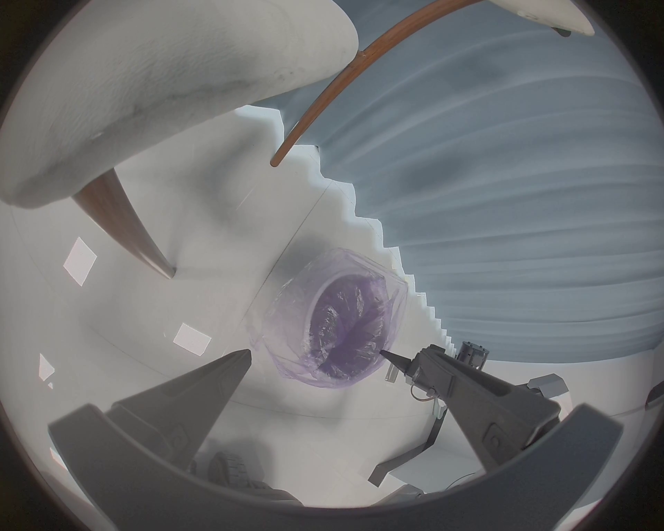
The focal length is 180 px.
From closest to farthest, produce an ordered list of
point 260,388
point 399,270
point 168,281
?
1. point 168,281
2. point 260,388
3. point 399,270

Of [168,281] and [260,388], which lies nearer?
[168,281]

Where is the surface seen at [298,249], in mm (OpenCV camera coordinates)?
(-102, -51, 541)

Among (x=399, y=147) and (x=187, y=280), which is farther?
(x=399, y=147)

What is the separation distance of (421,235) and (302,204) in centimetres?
45.1

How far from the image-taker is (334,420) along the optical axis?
22.73 inches

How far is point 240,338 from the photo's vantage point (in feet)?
1.34

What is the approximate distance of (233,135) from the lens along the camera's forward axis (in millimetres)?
410

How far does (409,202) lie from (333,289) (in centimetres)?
38.1

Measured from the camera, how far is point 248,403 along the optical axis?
0.39 metres

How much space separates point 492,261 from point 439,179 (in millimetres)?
424

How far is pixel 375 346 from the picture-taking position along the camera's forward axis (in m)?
0.38

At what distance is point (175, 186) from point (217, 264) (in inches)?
8.80

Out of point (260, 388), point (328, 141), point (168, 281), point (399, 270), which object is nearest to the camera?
point (168, 281)

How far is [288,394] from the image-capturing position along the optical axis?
0.47 meters

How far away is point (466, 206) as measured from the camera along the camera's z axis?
50.2cm

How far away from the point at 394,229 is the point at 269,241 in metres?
0.51

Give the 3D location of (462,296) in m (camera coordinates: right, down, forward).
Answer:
(0.698, 0.163, 0.824)

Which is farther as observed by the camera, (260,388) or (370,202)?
(370,202)

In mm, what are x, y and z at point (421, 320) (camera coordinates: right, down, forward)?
(577, 356, 1064)

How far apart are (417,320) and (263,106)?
127.7cm

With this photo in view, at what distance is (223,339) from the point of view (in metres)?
0.38

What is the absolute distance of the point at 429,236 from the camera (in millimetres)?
617
